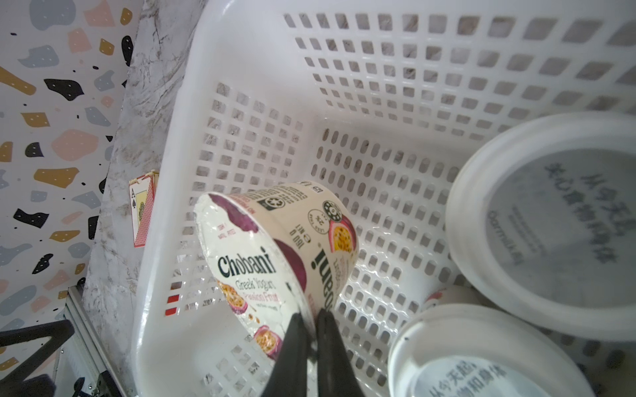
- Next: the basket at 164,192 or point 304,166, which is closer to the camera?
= basket at 164,192
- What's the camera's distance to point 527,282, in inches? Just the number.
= 3.0
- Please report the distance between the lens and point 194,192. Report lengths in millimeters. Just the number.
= 146
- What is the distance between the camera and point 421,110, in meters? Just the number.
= 0.131
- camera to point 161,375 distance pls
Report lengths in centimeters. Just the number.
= 15.7
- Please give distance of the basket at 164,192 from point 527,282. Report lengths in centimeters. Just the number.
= 18.0
